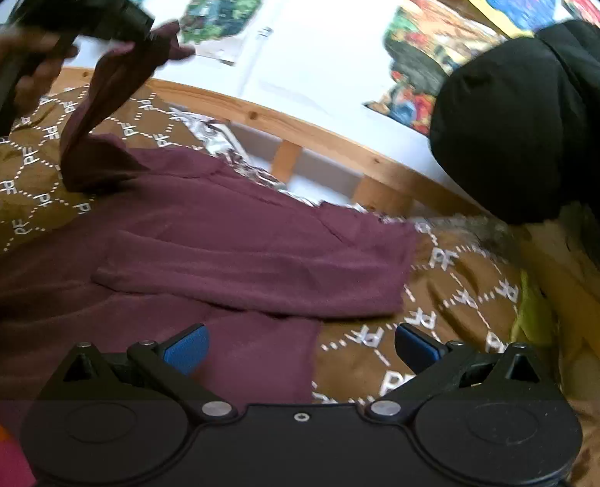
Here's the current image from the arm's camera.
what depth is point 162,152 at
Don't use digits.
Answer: Forty-seven centimetres
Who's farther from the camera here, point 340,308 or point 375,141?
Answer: Point 375,141
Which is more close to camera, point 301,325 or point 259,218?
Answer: Point 301,325
